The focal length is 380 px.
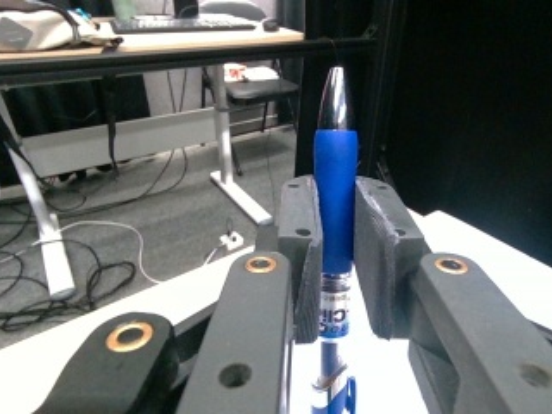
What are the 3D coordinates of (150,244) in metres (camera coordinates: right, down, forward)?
(-0.474, 0.142, 1.481)

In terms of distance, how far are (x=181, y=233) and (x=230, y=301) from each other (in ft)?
4.984

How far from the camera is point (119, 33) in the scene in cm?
108.5

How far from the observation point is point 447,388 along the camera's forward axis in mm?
65

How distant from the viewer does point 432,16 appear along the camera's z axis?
1044 mm

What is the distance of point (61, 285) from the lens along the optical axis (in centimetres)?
125.4

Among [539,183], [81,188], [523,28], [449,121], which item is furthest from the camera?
[81,188]

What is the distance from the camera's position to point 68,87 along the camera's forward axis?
5.332ft

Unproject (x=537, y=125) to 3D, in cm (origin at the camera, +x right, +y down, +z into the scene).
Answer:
(65.5, -20.6, 87.8)

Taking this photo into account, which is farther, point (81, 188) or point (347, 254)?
point (81, 188)

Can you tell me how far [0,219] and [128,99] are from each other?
0.717 m

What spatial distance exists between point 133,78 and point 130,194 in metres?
0.520

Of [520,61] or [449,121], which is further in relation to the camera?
[449,121]

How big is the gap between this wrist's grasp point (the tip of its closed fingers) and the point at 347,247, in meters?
0.010

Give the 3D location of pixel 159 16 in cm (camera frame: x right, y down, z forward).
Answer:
(-41.3, -68.3, 137.6)

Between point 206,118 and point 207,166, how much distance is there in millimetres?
456

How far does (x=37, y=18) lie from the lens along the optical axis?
843mm

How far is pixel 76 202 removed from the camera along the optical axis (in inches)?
67.85

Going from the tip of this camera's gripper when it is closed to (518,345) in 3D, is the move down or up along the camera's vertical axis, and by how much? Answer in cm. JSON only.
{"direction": "down", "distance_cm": 1.8}

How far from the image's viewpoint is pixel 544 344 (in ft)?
0.167

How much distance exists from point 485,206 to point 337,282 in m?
1.131

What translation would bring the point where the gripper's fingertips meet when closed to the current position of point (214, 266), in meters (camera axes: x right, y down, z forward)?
(-0.088, 0.065, 0.320)

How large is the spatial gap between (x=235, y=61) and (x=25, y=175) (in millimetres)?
857

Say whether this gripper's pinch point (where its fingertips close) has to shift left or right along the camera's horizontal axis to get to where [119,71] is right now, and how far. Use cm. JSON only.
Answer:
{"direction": "left", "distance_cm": 37.5}

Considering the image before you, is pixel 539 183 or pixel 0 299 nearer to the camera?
pixel 539 183

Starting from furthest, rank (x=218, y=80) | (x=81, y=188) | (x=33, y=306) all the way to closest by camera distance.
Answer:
(x=81, y=188) → (x=218, y=80) → (x=33, y=306)

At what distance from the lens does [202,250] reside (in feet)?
4.742
